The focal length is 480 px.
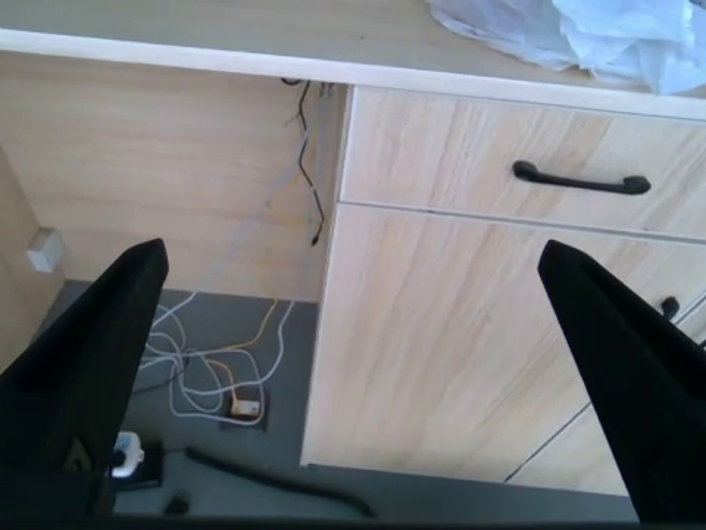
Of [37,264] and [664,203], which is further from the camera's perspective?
[37,264]

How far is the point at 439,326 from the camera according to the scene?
0.67 m

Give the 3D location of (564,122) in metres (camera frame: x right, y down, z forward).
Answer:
(0.184, -0.124, 0.446)

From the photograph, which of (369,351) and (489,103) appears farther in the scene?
(369,351)

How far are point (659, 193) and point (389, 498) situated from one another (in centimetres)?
83.6

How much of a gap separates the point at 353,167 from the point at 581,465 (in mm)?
872

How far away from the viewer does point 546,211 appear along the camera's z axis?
0.52 m

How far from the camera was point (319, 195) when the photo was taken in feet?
3.52

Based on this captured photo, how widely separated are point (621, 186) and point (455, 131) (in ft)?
0.55

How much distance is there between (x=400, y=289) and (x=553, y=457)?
0.61 m

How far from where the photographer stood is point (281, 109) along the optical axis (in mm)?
939

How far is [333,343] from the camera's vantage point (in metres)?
0.70

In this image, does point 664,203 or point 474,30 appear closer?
point 474,30

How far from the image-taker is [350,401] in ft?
2.73

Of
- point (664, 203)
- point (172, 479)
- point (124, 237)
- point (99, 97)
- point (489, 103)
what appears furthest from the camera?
point (124, 237)

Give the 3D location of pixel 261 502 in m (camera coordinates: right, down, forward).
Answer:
(-0.200, 0.517, 1.044)

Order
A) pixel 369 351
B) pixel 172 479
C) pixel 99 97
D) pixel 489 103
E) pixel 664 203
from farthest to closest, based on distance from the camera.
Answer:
pixel 172 479 > pixel 99 97 > pixel 369 351 > pixel 664 203 > pixel 489 103

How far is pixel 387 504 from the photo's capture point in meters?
1.06

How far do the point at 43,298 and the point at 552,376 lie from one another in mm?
1189

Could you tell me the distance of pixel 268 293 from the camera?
1347 mm

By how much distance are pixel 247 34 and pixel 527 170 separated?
0.28 metres

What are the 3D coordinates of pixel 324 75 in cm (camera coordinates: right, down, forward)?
(-2.4, -15.4, 40.5)

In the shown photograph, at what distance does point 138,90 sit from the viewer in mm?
913
